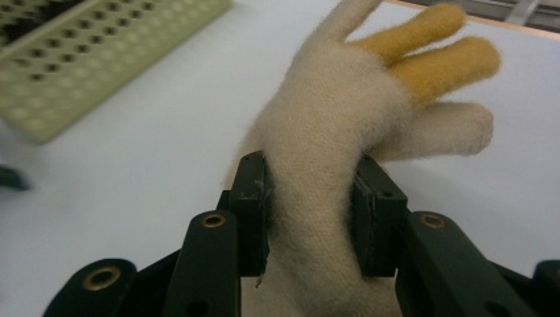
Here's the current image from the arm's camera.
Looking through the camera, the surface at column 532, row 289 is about 0.063 m away.
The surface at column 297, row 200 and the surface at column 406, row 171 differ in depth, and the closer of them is the surface at column 297, row 200.
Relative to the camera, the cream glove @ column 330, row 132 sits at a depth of 0.092 m.
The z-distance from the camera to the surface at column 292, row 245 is 0.091 m.
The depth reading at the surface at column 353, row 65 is 0.106 m.
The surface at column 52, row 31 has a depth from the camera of 0.236 m.
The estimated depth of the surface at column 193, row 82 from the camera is 0.291 m.
